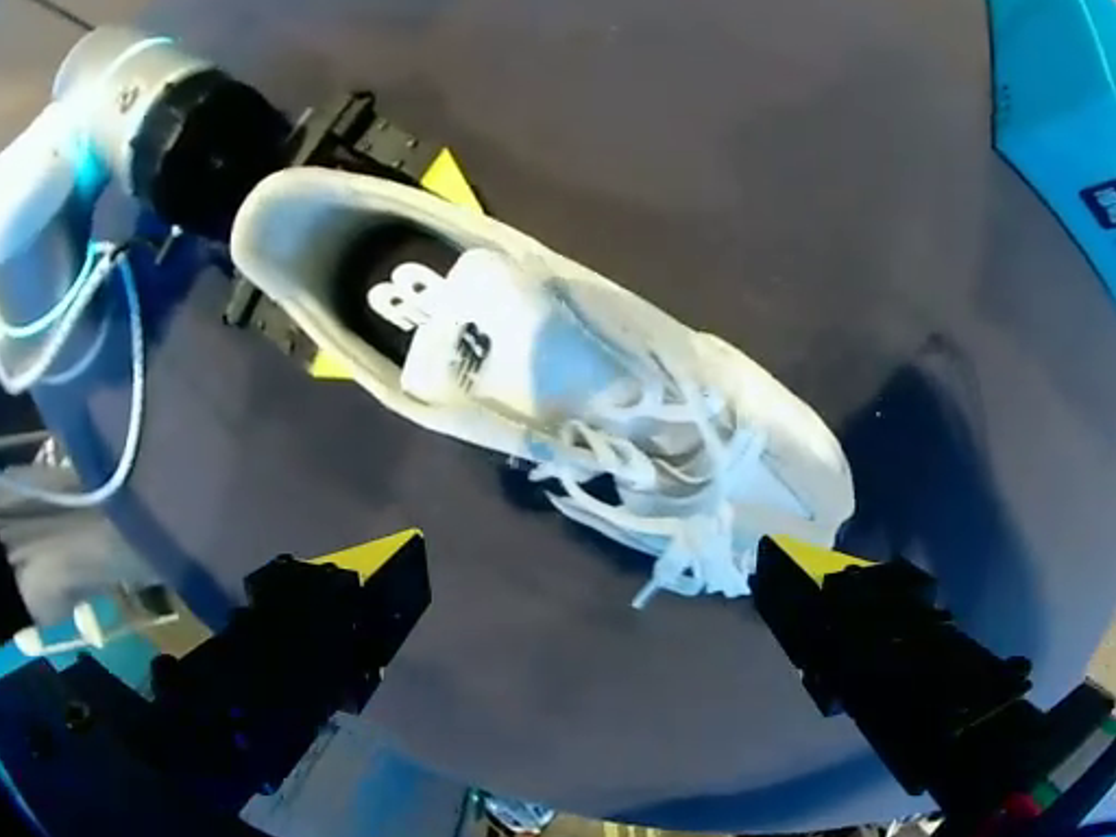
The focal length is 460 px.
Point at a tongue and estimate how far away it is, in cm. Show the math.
Pixel: (498, 343)
Edges: (430, 299), (556, 417)
Size in pixels = sqrt((556 - 430)**2 + (417 - 299)**2) = 173 px
Actual size ~ 5.4 cm
Depth = focal length * actual size / size in pixels = 460 * 5.4 / 173 = 14.4 cm
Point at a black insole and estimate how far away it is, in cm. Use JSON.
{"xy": [384, 245], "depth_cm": 18.9}
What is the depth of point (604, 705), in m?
0.246
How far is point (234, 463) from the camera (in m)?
0.241
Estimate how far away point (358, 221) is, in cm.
16.2
